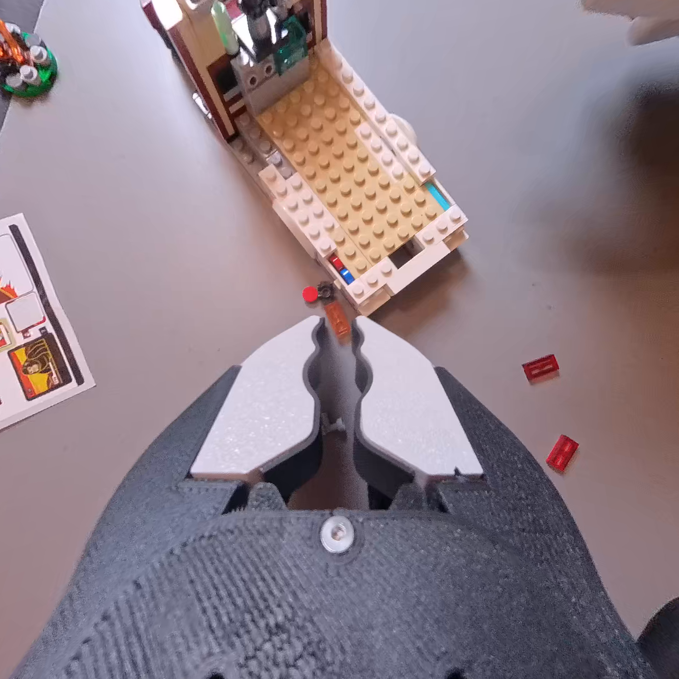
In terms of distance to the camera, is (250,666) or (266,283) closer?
(250,666)

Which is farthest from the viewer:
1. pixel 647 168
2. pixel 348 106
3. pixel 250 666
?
pixel 647 168

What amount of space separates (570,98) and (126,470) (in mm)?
302

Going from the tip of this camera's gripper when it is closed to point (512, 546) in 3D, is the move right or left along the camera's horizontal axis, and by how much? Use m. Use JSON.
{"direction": "right", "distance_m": 0.032}

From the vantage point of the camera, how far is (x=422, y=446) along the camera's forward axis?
6.9 centimetres

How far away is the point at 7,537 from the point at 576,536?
23.2 centimetres

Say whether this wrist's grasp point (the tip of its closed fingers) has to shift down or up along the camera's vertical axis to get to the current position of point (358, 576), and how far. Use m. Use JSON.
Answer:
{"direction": "down", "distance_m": 0.046}

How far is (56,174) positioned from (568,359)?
0.283m

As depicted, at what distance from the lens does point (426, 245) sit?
0.130 meters

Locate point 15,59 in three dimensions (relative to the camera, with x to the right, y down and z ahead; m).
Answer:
(-0.163, -0.140, 0.143)

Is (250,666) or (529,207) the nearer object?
(250,666)

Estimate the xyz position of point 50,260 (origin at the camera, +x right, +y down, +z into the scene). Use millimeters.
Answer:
(-149, -41, 147)

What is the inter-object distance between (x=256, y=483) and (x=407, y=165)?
0.451ft

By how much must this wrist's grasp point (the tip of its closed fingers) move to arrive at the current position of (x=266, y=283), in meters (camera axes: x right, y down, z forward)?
(-0.038, -0.020, 0.004)

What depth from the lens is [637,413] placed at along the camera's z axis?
145 mm

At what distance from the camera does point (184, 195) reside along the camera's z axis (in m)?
0.150

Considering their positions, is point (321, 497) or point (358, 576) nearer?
point (358, 576)

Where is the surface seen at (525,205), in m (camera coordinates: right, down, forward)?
(0.098, -0.071, 0.151)

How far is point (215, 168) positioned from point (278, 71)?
5.4cm

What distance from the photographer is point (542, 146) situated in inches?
5.99

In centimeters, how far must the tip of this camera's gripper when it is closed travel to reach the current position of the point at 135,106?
15.8

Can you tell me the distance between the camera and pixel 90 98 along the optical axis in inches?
5.95

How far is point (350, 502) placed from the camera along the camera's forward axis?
14.3 cm

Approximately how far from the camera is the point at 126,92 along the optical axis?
152mm

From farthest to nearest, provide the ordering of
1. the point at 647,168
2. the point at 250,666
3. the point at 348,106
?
the point at 647,168 → the point at 348,106 → the point at 250,666

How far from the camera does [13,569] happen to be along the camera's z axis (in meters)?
0.139

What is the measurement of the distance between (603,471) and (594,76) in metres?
0.209
